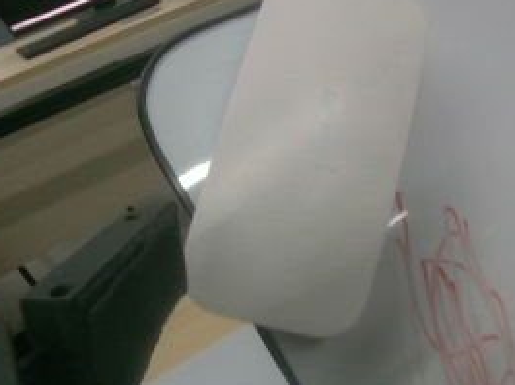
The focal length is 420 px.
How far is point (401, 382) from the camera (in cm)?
16.4
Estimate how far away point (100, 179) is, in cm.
128.1
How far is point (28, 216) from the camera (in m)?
1.266
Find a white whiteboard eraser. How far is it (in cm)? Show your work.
Location: (286, 236)
Opposite edges: (224, 123), (397, 175)
Span in pixels = √((397 - 224)² + (175 - 123)²) = 181 px
Physical span ≈ 6.8 cm
Distance = focal length · physical span / span in pixels = 420 · 6.8 / 181 = 15.8 cm
